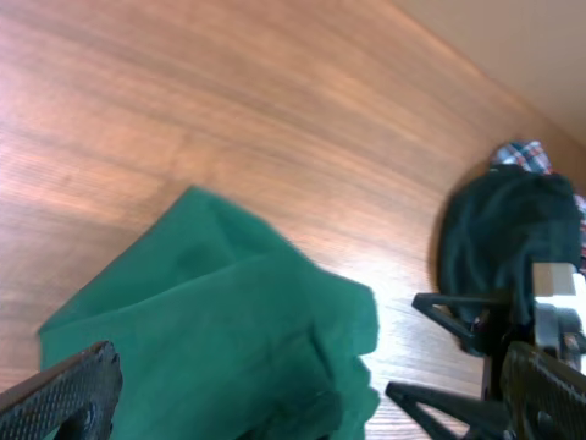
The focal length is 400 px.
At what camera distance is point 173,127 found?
0.370 meters

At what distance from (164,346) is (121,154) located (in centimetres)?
16.5

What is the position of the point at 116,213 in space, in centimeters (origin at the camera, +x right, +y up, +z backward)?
(-14.7, 0.6, -33.9)

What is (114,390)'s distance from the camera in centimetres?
9.6

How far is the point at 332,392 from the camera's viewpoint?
0.411 m

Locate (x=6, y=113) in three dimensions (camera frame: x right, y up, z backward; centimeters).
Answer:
(-21.6, 8.1, -30.9)

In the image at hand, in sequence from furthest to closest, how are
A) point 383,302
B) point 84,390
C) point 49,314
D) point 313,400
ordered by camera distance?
point 383,302 → point 313,400 → point 49,314 → point 84,390

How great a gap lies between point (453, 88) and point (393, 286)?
317mm

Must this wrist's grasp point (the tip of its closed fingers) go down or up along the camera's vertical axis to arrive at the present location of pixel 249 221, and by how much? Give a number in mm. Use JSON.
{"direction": "up", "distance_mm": 32}

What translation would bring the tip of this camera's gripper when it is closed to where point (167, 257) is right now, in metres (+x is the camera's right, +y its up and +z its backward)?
(-0.110, 0.002, -0.247)

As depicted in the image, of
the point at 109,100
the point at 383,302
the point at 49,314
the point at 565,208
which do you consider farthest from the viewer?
the point at 565,208

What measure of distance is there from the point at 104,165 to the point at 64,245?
0.234 feet

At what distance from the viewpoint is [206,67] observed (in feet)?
1.285

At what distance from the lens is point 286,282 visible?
1.303 feet

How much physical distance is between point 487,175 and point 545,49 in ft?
0.645

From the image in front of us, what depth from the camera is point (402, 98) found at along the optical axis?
1.715ft

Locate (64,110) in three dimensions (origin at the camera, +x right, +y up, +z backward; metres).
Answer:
(-0.184, 0.088, -0.328)

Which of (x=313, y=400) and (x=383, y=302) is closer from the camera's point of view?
(x=313, y=400)

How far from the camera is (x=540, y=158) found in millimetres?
616

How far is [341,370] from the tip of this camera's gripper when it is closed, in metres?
0.354

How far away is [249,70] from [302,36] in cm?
8.7

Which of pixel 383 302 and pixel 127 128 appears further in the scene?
pixel 383 302

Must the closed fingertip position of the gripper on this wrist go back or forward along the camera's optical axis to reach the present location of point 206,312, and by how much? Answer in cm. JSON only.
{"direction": "forward", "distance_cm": 25.5}

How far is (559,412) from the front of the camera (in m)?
0.071

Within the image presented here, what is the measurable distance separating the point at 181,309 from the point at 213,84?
216 mm

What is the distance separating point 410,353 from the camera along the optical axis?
0.483 m

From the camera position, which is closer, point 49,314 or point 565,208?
point 49,314
